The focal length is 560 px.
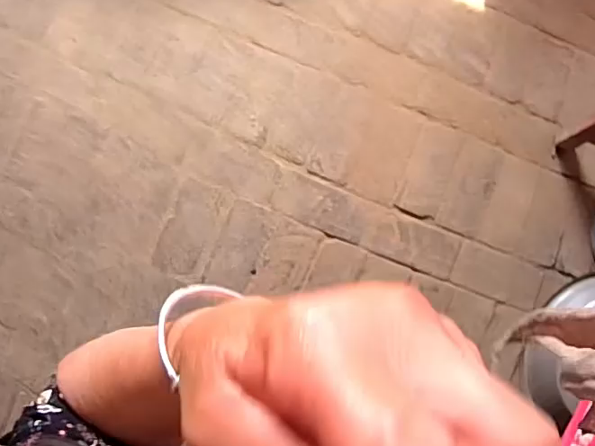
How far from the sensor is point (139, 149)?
1356 mm

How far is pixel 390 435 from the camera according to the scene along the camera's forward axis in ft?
0.298

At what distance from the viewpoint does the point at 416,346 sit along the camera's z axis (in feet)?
0.398

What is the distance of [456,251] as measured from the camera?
132.2 cm

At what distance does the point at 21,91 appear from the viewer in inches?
54.60

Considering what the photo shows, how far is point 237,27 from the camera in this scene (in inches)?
54.40

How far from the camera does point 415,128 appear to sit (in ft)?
4.463

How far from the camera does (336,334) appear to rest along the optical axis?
0.116 meters
